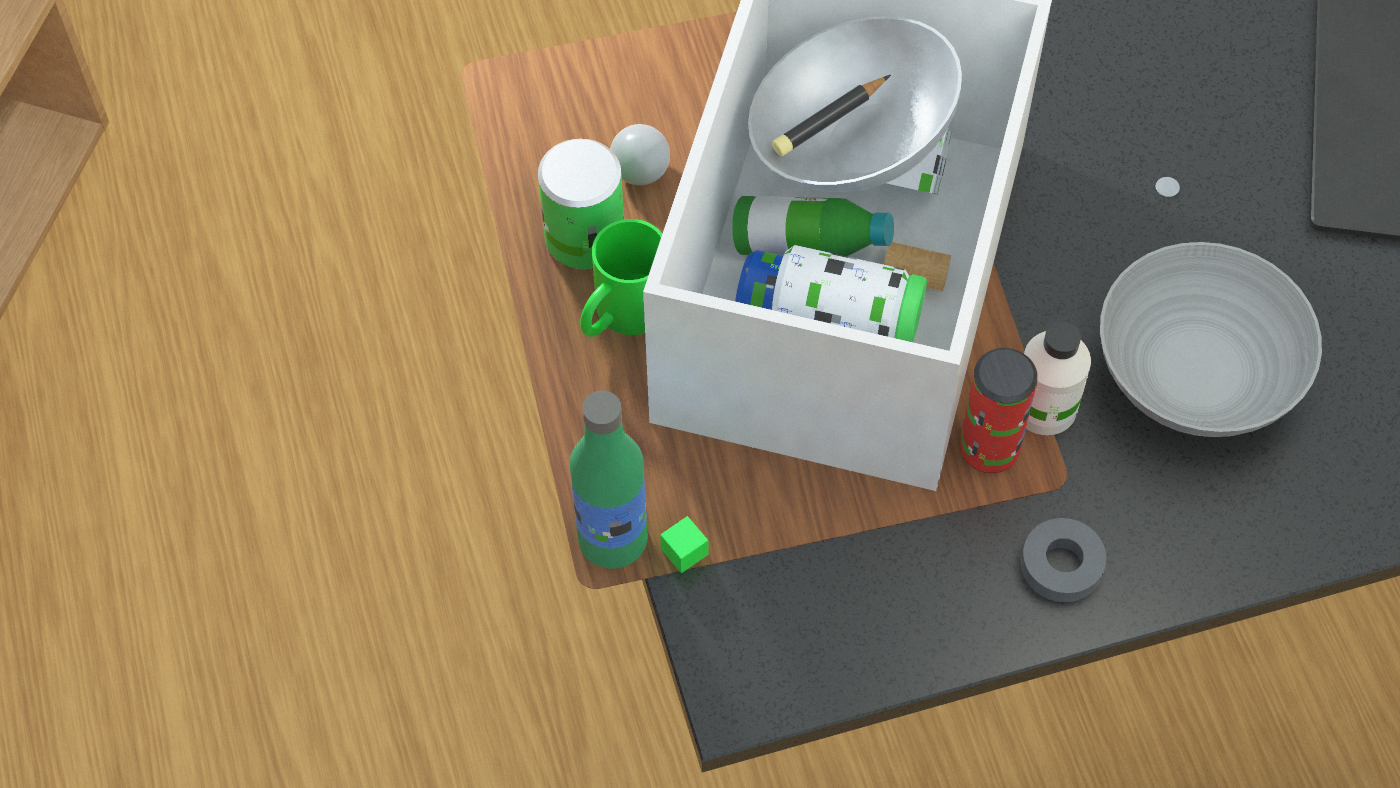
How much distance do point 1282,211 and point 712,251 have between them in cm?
53.6

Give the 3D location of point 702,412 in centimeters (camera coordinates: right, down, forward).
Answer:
(0.2, 1.6, 203.0)

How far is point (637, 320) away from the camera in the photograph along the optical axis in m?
2.10

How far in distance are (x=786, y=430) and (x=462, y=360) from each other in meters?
1.11

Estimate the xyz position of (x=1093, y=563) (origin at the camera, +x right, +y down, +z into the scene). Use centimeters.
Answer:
(33.4, 14.4, 198.5)

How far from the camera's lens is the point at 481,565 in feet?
9.54

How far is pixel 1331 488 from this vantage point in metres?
2.04

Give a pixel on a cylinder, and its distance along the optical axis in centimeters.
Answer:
(920, 263), 211.2 centimeters

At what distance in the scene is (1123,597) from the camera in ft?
6.53

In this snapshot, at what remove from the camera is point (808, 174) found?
2040 mm

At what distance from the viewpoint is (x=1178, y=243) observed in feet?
7.10

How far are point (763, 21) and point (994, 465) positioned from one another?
454mm

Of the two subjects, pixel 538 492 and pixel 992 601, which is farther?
pixel 538 492

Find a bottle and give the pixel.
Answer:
[1057,377]

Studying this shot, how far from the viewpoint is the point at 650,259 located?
211.6 centimetres

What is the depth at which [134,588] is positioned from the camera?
2895 millimetres

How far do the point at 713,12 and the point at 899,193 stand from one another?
1.21 meters

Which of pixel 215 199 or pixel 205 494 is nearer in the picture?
pixel 205 494
